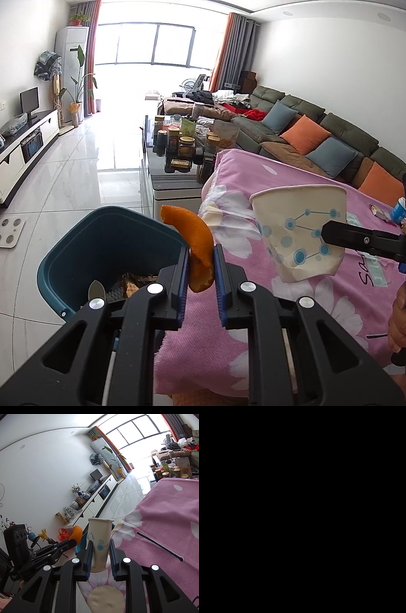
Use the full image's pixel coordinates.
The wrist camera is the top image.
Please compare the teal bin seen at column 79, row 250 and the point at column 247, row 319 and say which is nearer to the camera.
the point at column 247, row 319
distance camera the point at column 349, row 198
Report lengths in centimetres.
37.7 centimetres
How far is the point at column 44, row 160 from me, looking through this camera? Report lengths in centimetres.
149.7 centimetres
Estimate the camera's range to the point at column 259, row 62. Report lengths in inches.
102.3 inches
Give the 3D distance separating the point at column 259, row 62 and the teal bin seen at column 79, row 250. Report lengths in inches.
144.0 inches
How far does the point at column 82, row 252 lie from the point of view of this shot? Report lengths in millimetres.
270 millimetres
